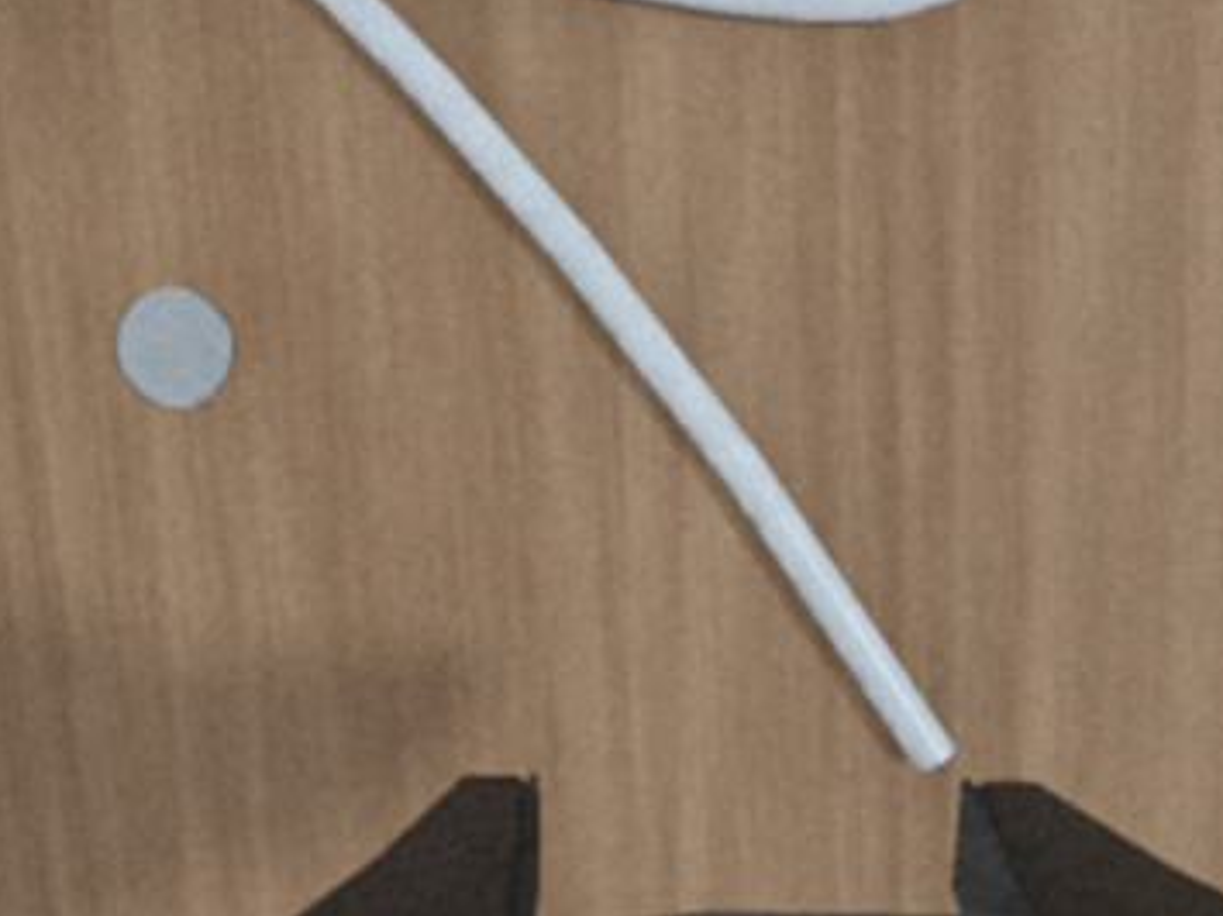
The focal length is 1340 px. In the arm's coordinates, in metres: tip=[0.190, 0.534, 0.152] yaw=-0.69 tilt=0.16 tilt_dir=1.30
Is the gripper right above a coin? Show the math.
Coin: pixel (177, 346)
Spot straight below the gripper: (742, 632)
Error right in the image ≈ -0.089 m
Error up in the image ≈ 0.043 m
Image right, in the arm's axes = (cos(yaw), sin(yaw)) = (cos(-0.69), sin(-0.69)) = (0.771, -0.637)
Image up, in the arm's axes = (-sin(yaw), cos(yaw)) = (0.637, 0.771)
Move = error right × image right + error up × image up = -0.089 × (0.771, -0.637) + 0.043 × (0.637, 0.771) = (-0.041, 0.090) m
Goal = tip + move = (0.190, 0.534) + (-0.041, 0.090) = (0.149, 0.624) m
Length of the move = √((-0.041)² + 0.090²) = 0.099 m
Lined up (within 0.02 m)? 0.099 ≥ 0.02, so no
